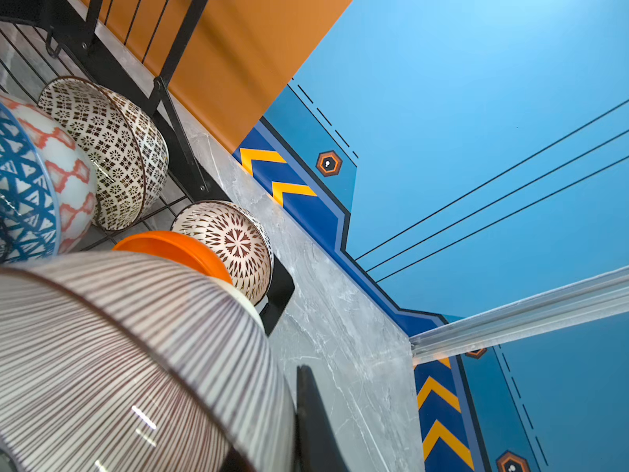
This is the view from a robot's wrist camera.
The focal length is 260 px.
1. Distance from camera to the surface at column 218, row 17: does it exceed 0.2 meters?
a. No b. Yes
b
